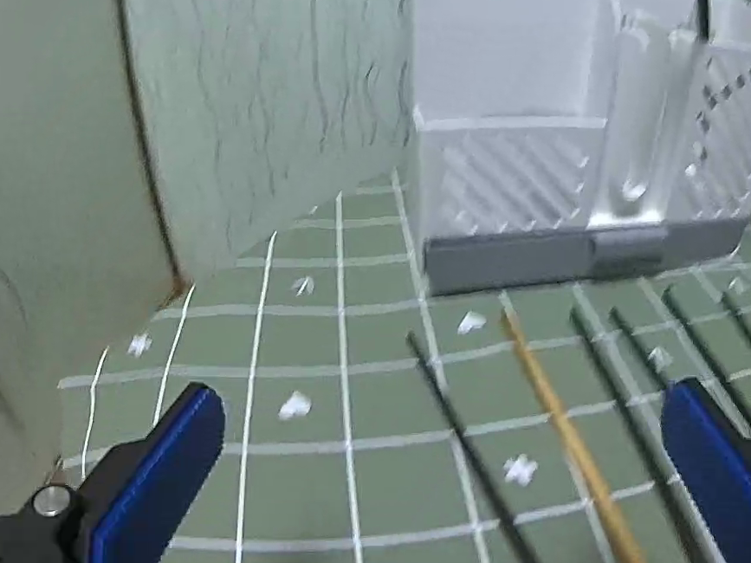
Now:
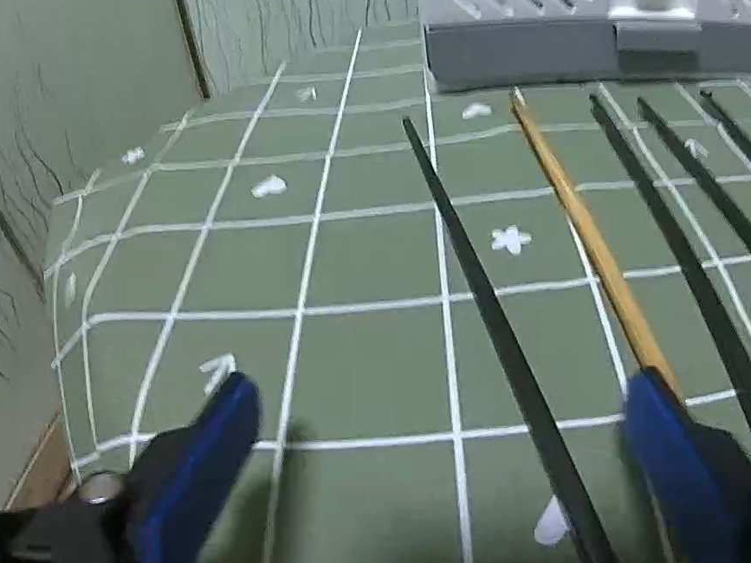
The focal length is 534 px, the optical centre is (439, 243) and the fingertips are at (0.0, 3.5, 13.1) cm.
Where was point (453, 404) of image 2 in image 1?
out of view
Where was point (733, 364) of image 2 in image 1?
[695, 557]
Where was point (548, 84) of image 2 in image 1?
[528, 286]
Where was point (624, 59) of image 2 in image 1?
[598, 265]
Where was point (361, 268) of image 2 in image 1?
[398, 498]
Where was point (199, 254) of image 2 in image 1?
[245, 481]
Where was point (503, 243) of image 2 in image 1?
[515, 473]
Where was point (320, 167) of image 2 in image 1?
[338, 385]
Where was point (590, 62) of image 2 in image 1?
[567, 268]
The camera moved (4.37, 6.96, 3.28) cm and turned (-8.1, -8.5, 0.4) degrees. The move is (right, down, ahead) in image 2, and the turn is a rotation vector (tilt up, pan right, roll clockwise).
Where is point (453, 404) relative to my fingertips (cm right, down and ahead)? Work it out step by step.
In image 1: out of view, so can't triangulate
Depth ≈ 14.3 cm
Right of the camera ≈ 0.4 cm
Down from the camera ≈ 4.5 cm
Offset = (right, down, depth) − fingertips = (0.4, 4.5, 14.3) − (0.0, 3.5, 13.1) = (0.4, 1.0, 1.2) cm
If I closed now, would that point be between the fingertips? maybe
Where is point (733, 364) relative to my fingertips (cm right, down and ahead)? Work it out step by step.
In image 1: (695, 557)
Lens distortion: too large to triangulate
Depth ≈ 14.1 cm
Right of the camera ≈ 8.9 cm
Down from the camera ≈ 3.7 cm
Offset = (right, down, depth) − fingertips = (8.9, 3.7, 14.1) − (0.0, 3.5, 13.1) = (8.9, 0.2, 1.0) cm
If I closed now, would that point be between the fingertips? no
